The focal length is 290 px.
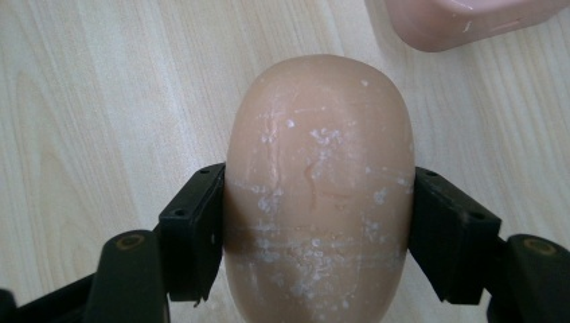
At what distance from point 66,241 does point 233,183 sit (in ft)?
0.41

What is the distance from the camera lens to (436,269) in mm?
75

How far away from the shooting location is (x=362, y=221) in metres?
0.07

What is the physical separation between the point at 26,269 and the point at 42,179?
0.154ft

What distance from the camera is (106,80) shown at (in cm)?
14.9

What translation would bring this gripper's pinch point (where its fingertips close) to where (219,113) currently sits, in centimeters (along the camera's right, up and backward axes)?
(-4.1, 3.0, -3.5)

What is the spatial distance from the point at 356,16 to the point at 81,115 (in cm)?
14.9

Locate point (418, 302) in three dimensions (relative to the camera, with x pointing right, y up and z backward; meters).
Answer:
(0.066, -0.070, -0.143)

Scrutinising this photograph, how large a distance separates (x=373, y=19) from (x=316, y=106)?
0.320ft

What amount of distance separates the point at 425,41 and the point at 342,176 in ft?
0.33

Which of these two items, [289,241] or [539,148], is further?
[539,148]

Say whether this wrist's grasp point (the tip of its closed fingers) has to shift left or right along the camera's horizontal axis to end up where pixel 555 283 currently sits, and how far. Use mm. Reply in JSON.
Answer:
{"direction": "right", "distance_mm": 40}

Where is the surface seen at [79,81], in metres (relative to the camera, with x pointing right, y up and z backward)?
(-0.105, 0.041, -0.150)

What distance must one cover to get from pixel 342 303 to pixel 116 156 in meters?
0.13

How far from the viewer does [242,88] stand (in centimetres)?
14.7

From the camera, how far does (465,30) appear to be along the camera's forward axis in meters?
0.12

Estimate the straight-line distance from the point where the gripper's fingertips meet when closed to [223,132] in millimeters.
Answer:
57

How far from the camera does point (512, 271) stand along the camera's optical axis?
58 mm

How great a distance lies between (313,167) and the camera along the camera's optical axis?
73 millimetres

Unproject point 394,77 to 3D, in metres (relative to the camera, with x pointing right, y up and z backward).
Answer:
(0.055, 0.042, -0.145)

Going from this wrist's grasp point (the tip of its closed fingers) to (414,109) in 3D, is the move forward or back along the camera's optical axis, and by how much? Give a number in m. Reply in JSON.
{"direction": "forward", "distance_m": 0.032}

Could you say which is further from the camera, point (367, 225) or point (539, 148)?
point (539, 148)

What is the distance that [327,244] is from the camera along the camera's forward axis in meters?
0.07

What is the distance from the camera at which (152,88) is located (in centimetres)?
14.8

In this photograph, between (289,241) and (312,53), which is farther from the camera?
(312,53)
